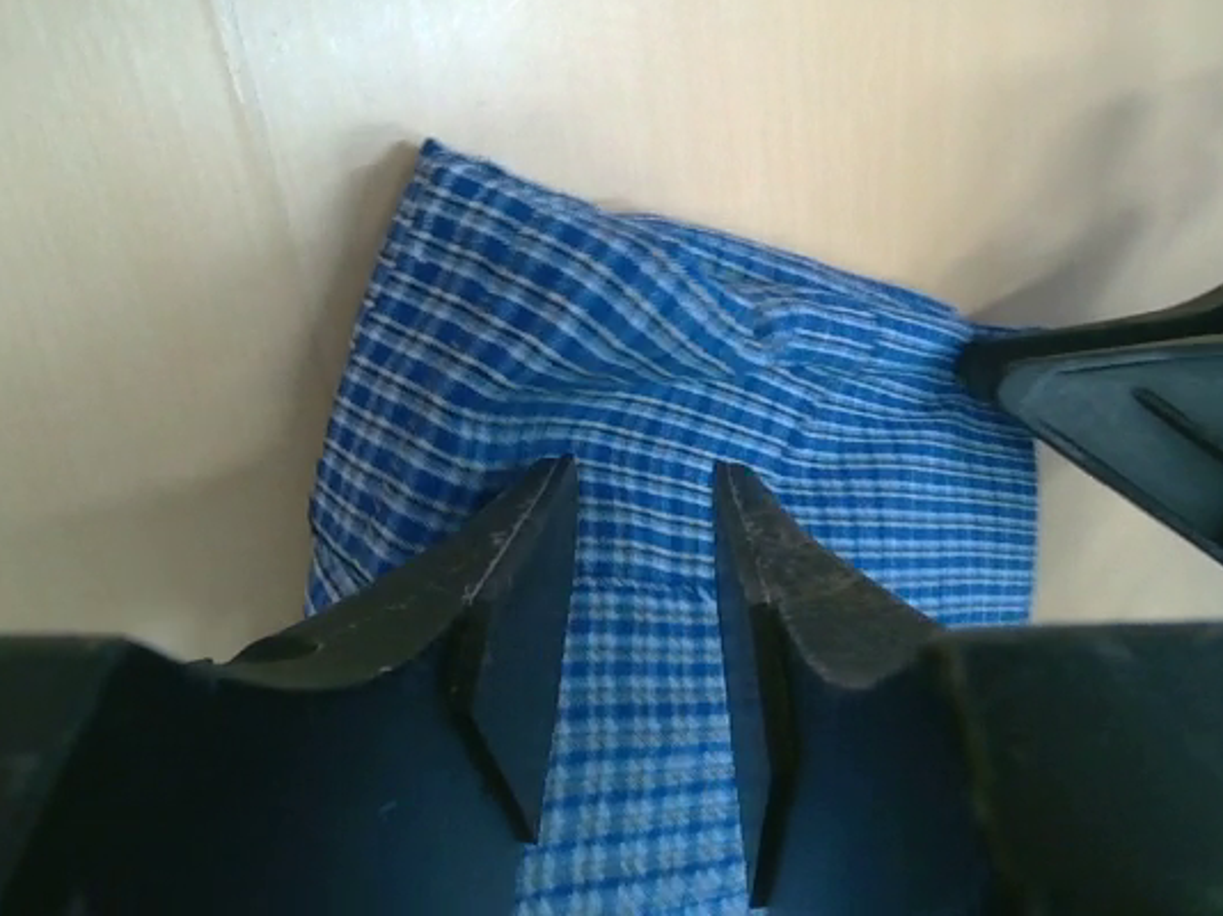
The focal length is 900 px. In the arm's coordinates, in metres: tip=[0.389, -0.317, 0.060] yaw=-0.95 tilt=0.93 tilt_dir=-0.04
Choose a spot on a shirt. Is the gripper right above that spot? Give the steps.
Shirt: at (672, 356)
Spot straight below the gripper: (589, 455)
Gap right in the image ~ 0.017 m
Gap up in the image ~ 0.016 m
Image right, in the arm's axes = (cos(yaw), sin(yaw)) = (cos(-0.95), sin(-0.95)) = (0.582, -0.813)
Image up, in the arm's axes = (-sin(yaw), cos(yaw)) = (0.813, 0.582)
Move = gap right * image right + gap up * image up = 0.017 * (0.582, -0.813) + 0.016 * (0.813, 0.582) = (0.023, -0.005) m
Goal = tip + move = (0.389, -0.317) + (0.023, -0.005) = (0.412, -0.322) m
Distance to move = sqrt(0.023**2 + (-0.005)**2) = 0.024 m
Lined up (within 0.02 m)? 0.024 >= 0.02, so no
